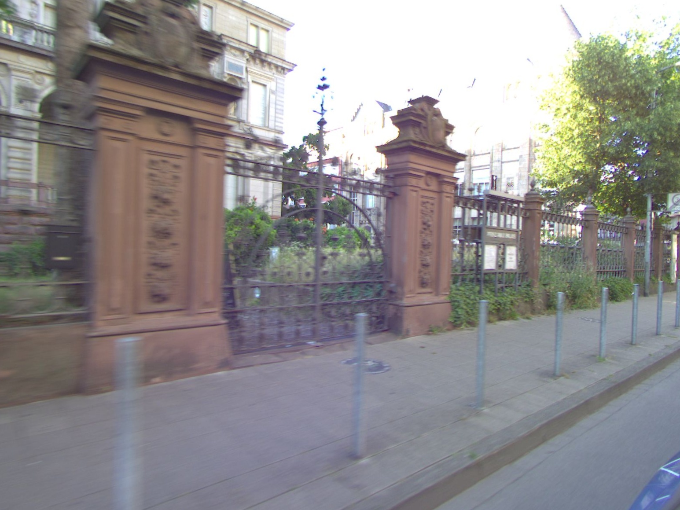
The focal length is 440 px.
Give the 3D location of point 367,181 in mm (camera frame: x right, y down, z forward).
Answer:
(390, -1003, 6221)

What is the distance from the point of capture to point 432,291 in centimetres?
717

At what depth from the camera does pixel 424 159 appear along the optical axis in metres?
6.75

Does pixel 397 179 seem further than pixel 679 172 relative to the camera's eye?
No

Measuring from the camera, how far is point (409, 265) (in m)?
6.62

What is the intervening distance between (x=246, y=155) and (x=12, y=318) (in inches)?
107

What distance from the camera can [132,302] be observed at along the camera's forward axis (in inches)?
158

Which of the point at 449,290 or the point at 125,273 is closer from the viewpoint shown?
the point at 125,273

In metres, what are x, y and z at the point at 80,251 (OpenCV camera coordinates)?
(-2.23, -0.03, 3.66)

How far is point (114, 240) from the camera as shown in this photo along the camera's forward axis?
381 cm

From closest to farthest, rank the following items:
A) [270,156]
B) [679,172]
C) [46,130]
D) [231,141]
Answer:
[46,130], [231,141], [270,156], [679,172]

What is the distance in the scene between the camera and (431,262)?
7066 mm

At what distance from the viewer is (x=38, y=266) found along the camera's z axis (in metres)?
3.60

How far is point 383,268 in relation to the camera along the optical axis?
6531 millimetres

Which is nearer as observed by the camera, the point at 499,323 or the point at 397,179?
the point at 397,179

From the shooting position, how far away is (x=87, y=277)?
386cm

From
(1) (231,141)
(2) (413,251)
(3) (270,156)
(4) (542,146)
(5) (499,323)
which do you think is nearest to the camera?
(1) (231,141)

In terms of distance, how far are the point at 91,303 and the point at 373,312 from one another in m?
3.77

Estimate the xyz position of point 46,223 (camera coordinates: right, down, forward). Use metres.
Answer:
(-2.43, -0.25, 3.53)

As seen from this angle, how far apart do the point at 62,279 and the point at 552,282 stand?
954cm

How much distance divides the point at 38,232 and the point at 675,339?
30.2 ft

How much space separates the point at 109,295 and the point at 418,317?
4370 millimetres

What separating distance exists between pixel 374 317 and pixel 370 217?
1611mm
